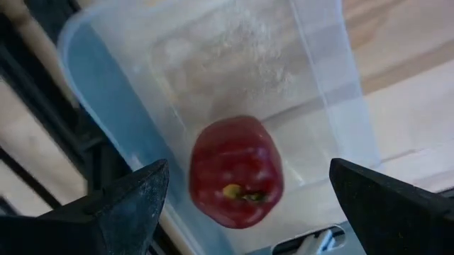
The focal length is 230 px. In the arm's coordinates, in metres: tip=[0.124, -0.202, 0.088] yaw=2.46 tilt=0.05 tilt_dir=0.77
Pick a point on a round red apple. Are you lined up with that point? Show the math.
Round red apple: at (235, 172)
Spot straight below the gripper: (246, 142)
Offset right in the image ≈ -0.007 m
Offset up in the image ≈ -0.016 m
Image right, in the arm's axes = (cos(yaw), sin(yaw)) = (cos(2.46), sin(2.46)) = (-0.777, 0.630)
Image up, in the arm's axes = (-sin(yaw), cos(yaw)) = (-0.630, -0.777)
Move = offset right × image right + offset up × image up = -0.007 × (-0.777, 0.630) + (-0.016) × (-0.630, -0.777) = (0.016, 0.008) m
Goal = tip + move = (0.124, -0.202) + (0.016, 0.008) = (0.140, -0.194) m
Length of the move = √(0.016² + 0.008²) = 0.018 m
Lined up (within 0.02 m)? 0.018 < 0.02, so yes
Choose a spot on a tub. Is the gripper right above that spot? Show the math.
Tub: at (212, 84)
Spot straight below the gripper: (246, 142)
Offset right in the image ≈ -0.025 m
Offset up in the image ≈ 0.020 m
Image right, in the arm's axes = (cos(yaw), sin(yaw)) = (cos(2.46), sin(2.46)) = (-0.777, 0.630)
Image up, in the arm's axes = (-sin(yaw), cos(yaw)) = (-0.630, -0.777)
Move = offset right × image right + offset up × image up = -0.025 × (-0.777, 0.630) + 0.020 × (-0.630, -0.777) = (0.007, -0.031) m
Goal = tip + move = (0.124, -0.202) + (0.007, -0.031) = (0.131, -0.233) m
Length of the move = √(0.007² + (-0.031)²) = 0.032 m
Lined up (within 0.02 m)? 0.032 ≥ 0.02, so no
